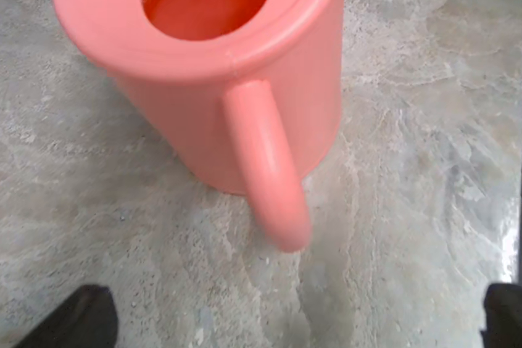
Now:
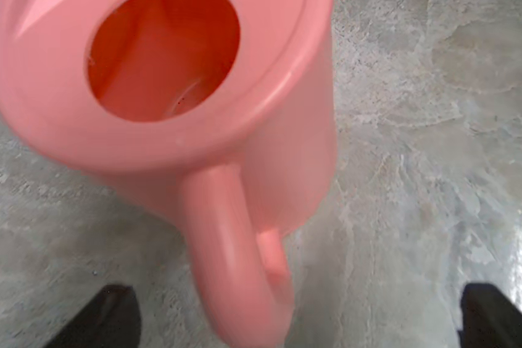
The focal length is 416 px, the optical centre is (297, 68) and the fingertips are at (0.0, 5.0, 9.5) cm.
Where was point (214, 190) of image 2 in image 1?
[254, 101]
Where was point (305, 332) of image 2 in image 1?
[317, 264]
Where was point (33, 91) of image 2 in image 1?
[98, 20]
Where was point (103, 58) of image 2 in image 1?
[150, 0]
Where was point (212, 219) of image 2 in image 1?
[251, 123]
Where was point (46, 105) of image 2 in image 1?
[110, 30]
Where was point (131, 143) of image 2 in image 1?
[186, 57]
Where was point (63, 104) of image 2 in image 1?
[125, 30]
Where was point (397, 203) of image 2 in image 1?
[397, 151]
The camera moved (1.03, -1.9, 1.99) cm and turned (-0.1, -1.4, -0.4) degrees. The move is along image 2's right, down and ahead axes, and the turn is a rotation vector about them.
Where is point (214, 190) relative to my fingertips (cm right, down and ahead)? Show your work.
Same point in image 1: (254, 101)
Lens distortion: small
Without the rotation = (254, 101) rotated by (0.1, 1.4, 0.4) degrees = (264, 100)
Shift in y = 100 − 190 = -90 px
Pixels from centre = 100 − 68 = 32 px
Depth = (focal length × move down − pixels from centre × move ahead) / shift = (416 × (-1.9) − 32 × 1.99) / (-90) = (-790.4 − 63.68) / (-90) = -854.08 / (-90) = 9.5 cm
Right of the camera ≈ -1.9 cm
Down from the camera ≈ 2.6 cm
From the fingertips = (right, down, depth) − fingertips = (-1.9, 2.6, 9.5) − (0.0, 5.0, 9.5) = (-1.9, -2.4, 0.0) cm
Between the fingers? no
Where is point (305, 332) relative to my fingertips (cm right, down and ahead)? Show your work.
Same point in image 1: (317, 264)
Lens distortion: small
Without the rotation = (317, 264) rotated by (0.1, 1.4, 0.4) degrees = (326, 264)
Shift in y = 264 − 332 = -68 px
Pixels from centre = 264 − 68 = 196 px
Depth = (focal length × move down − pixels from centre × move ahead) / shift = (416 × (-1.9) − 196 × 1.99) / (-68) = (-790.4 − 390.04) / (-68) = -1180.44 / (-68) = 17.4 cm
Right of the camera ≈ 0.4 cm
Down from the camera ≈ 10.3 cm
From the fingertips = (right, down, depth) − fingertips = (0.4, 10.3, 17.4) − (0.0, 5.0, 9.5) = (0.4, 5.3, 7.9) cm
Between the fingers? no
